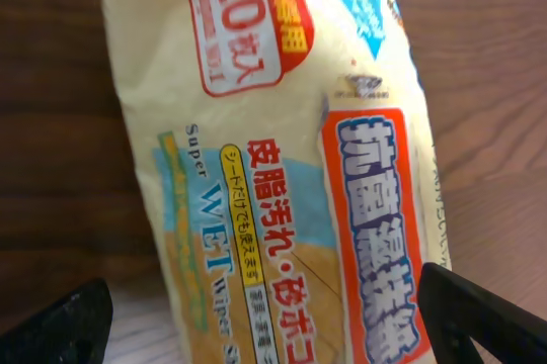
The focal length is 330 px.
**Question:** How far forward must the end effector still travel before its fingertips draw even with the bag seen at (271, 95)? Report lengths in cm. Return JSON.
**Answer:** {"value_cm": 1.0}

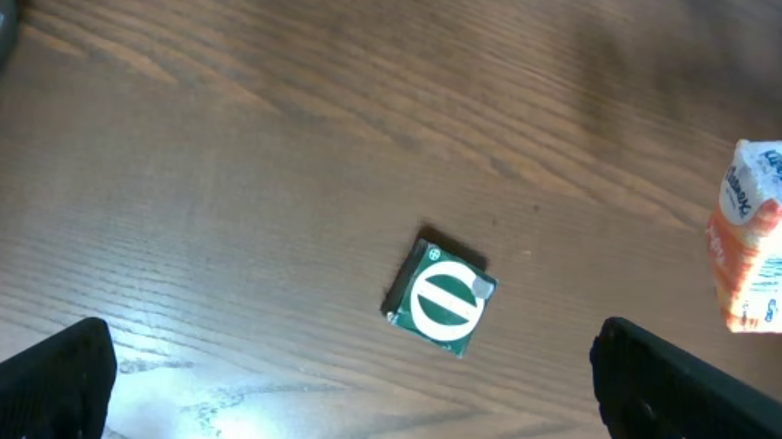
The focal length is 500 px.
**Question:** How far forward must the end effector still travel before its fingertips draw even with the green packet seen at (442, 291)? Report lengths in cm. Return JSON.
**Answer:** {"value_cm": 21.0}

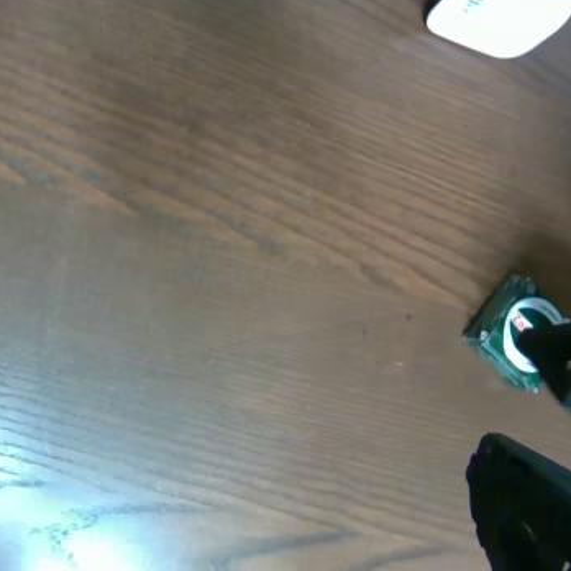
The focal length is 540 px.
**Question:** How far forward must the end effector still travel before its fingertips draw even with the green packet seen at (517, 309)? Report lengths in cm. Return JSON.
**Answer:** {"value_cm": 27.4}

